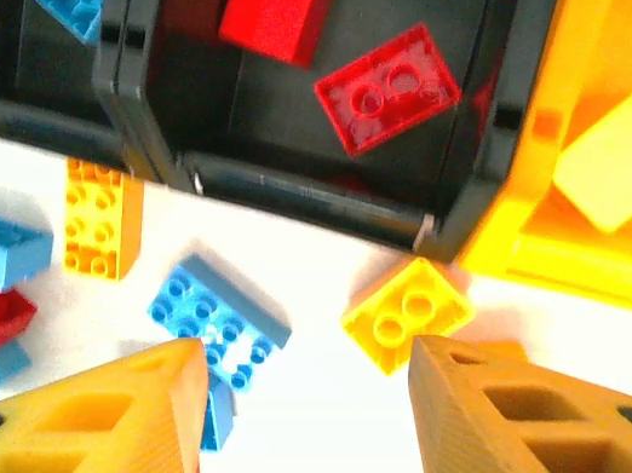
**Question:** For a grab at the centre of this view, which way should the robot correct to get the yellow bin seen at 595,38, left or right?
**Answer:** right

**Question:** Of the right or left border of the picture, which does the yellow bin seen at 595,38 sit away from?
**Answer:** left

